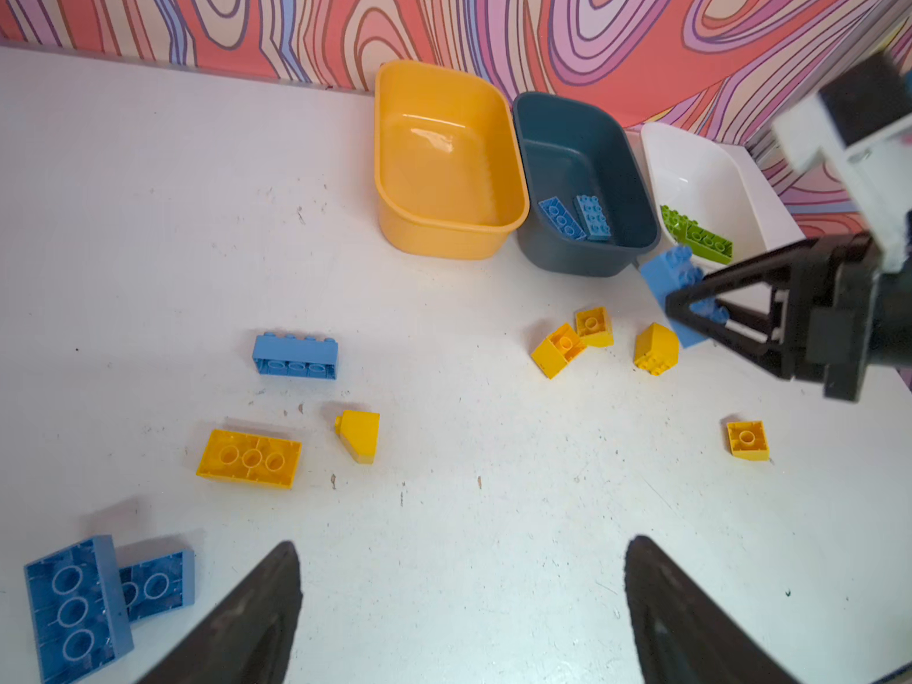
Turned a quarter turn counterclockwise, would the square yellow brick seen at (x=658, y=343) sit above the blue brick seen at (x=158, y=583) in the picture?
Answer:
yes
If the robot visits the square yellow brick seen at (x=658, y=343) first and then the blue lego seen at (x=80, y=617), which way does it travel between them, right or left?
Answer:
left
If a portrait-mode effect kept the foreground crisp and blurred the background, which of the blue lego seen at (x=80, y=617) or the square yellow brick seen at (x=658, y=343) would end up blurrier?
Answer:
the square yellow brick
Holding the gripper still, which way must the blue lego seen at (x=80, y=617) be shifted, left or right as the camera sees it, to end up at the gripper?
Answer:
right
